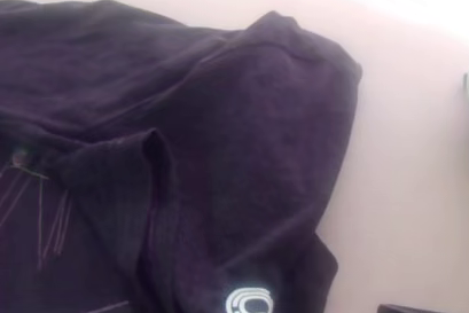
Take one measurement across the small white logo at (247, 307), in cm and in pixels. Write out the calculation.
True span ≈ 2.2 cm
Endpoints: (225, 307), (273, 307)
Span in the image = 273 − 225 = 48 px
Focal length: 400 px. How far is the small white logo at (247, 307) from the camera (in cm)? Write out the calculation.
Depth = focal length × true span ÷ span in the image = 400 × 2.2 ÷ 48 = 18.3 cm
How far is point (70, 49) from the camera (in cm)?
28.5
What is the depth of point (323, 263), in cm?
20.4
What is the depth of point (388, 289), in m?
0.216
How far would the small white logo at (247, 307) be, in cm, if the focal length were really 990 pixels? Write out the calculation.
Depth = focal length × true span ÷ span in the image = 990 × 2.2 ÷ 48 = 45.4 cm
